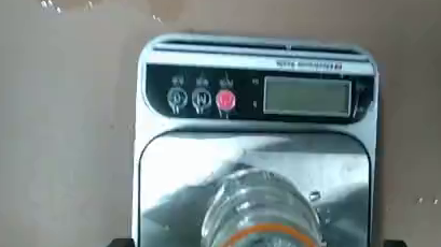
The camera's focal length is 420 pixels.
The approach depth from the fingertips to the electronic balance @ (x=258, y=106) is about 4.2 in.
